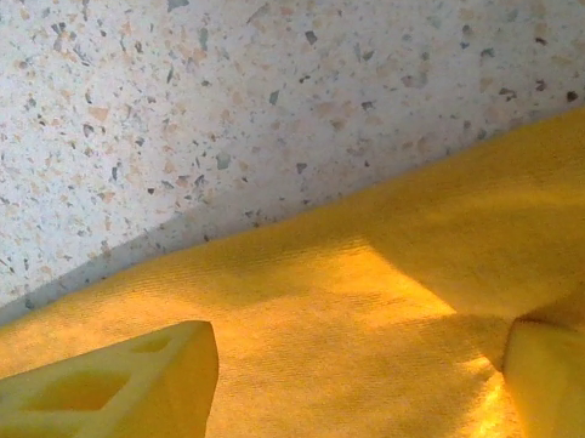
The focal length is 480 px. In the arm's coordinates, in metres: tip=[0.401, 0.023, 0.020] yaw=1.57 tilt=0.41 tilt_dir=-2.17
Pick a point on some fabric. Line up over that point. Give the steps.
Fabric: pixel (361, 314)
Where the gripper would land: (375, 324)
Error right in the picture ≈ -0.004 m
Error up in the picture ≈ 0.002 m
Picture right, in the arm's axes = (cos(yaw), sin(yaw)) = (cos(1.57), sin(1.57)) = (0.001, 1.000)
Picture up, in the arm's axes = (-sin(yaw), cos(yaw)) = (-1.000, 0.001)
Move = error right × picture right + error up × picture up = -0.004 × (0.001, 1.000) + 0.002 × (-1.000, 0.001) = (-0.002, -0.004) m
Goal = tip + move = (0.401, 0.023) + (-0.002, -0.004) = (0.399, 0.019) m
Distance to move = √((-0.002)² + (-0.004)²) = 0.004 m
Lined up before the move (within 0.02 m)? 0.004 < 0.02, so yes
